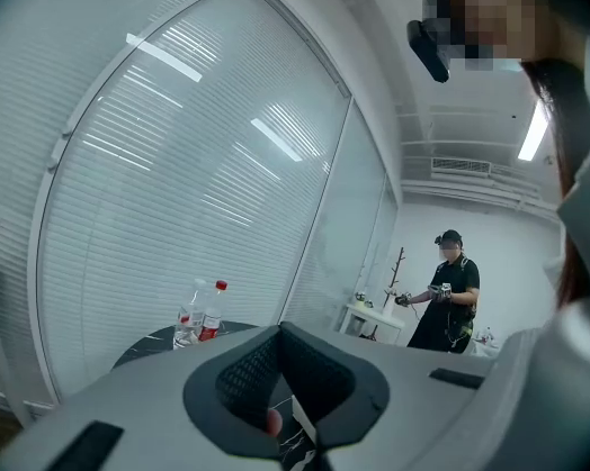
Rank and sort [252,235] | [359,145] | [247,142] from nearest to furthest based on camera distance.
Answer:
[247,142] < [252,235] < [359,145]

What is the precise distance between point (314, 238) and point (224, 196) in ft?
1.947

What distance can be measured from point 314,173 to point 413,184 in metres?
2.393

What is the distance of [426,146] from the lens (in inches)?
83.87

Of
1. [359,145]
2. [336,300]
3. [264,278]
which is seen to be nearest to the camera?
[264,278]

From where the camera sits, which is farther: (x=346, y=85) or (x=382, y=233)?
(x=382, y=233)

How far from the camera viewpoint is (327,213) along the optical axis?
106.3 cm

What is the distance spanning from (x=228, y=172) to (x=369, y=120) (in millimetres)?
1425

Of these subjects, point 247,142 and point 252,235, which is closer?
point 247,142

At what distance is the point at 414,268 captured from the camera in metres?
2.325

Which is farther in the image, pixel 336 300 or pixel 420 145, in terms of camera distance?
pixel 420 145

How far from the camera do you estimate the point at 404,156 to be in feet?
8.161

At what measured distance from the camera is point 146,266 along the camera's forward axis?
1.402 feet

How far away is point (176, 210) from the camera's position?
1.556 ft

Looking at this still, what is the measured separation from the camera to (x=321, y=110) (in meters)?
0.876

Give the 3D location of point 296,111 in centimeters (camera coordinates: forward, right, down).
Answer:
(74.7, 1.6, -62.4)

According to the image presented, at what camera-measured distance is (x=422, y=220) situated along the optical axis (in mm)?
2469

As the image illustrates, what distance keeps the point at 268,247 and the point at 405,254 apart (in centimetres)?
252.2

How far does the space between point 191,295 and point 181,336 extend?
12.2cm

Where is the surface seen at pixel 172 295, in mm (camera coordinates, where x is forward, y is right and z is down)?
(499, -433, 214)

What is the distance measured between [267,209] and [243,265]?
0.270 meters

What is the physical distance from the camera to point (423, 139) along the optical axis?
1989mm

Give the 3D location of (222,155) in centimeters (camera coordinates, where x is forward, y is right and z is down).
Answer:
(54.8, -25.9, -29.1)
